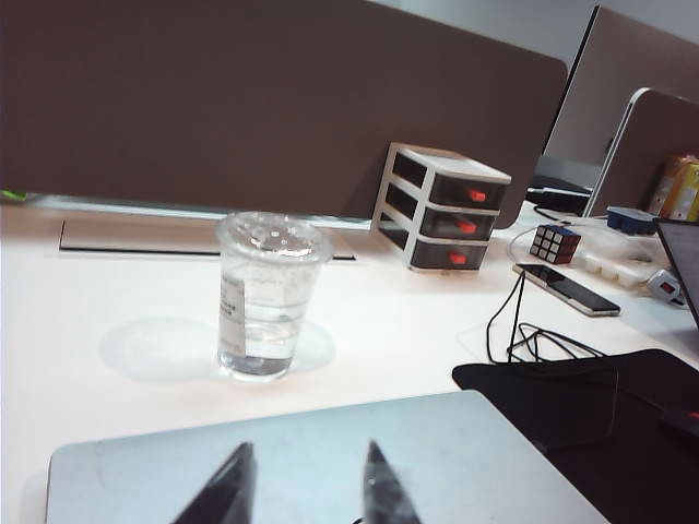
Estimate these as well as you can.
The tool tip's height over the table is 191 mm.
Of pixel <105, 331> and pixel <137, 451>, pixel <105, 331> is lower.
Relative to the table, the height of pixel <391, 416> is 23 mm.
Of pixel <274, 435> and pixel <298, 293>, pixel <298, 293> is higher.
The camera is 263 mm above the table.
